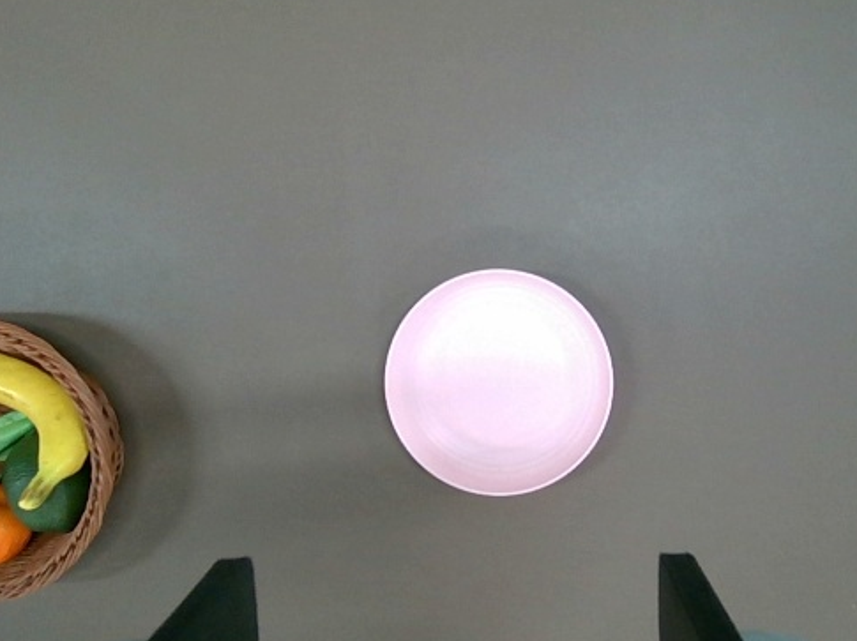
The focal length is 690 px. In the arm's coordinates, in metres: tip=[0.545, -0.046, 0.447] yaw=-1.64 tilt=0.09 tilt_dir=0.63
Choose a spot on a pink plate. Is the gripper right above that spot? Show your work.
Pink plate: pixel (499, 382)
Spot straight below the gripper: (515, 362)
Gap right in the picture ≈ -0.015 m
Gap up in the picture ≈ -0.017 m
Picture right, in the arm's axes = (cos(yaw), sin(yaw)) = (cos(-1.64), sin(-1.64)) = (-0.069, -0.998)
Picture up, in the arm's axes = (-sin(yaw), cos(yaw)) = (0.998, -0.069)
Move = gap right · picture right + gap up · picture up = -0.015 · (-0.069, -0.998) + (-0.017) · (0.998, -0.069) = (-0.016, 0.016) m
New position = tip + move = (0.545, -0.046) + (-0.016, 0.016) = (0.529, -0.030) m
Length of the move = √((-0.016)² + 0.016²) = 0.023 m
Lined up (within 0.02 m)? 0.023 ≥ 0.02, so no
